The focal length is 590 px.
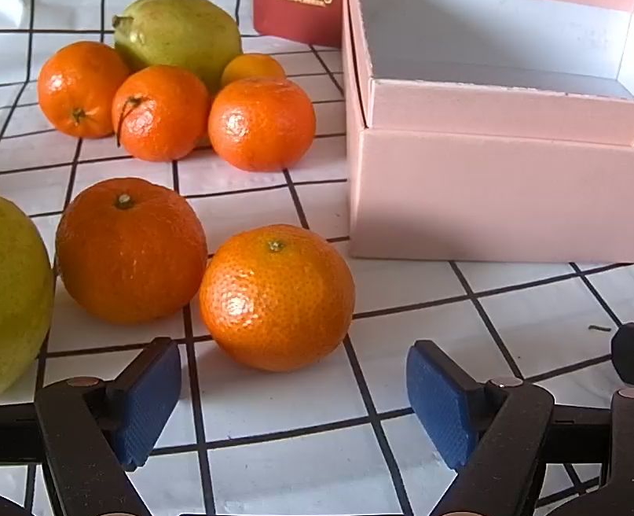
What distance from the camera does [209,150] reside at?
10.60 inches

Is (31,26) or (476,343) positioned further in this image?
(31,26)

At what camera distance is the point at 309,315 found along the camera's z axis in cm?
15.4

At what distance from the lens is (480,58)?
350 millimetres

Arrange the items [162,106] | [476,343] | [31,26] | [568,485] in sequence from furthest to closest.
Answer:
[31,26]
[162,106]
[476,343]
[568,485]

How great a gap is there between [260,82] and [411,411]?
150 mm

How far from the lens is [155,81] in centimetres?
23.9

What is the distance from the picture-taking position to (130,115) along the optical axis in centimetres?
23.8

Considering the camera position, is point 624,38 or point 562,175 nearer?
point 562,175

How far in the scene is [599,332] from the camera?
18.5cm

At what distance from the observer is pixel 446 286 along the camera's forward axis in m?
0.202

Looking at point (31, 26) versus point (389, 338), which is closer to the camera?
point (389, 338)

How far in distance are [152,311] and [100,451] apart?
9.6cm

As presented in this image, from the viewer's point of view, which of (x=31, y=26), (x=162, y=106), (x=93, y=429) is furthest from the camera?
(x=31, y=26)

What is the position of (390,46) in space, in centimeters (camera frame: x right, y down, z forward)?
(4.6, -12.9, 34.5)

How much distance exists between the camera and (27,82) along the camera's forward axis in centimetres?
33.6

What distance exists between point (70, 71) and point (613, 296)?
250 mm

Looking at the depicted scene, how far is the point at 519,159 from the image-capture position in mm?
184

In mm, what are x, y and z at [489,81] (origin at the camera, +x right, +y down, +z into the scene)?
(106, -106, 337)

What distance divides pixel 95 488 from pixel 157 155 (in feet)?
0.648

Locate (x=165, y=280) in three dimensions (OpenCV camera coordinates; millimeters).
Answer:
(-44, 7, 169)

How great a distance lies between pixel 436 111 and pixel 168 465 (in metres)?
0.129
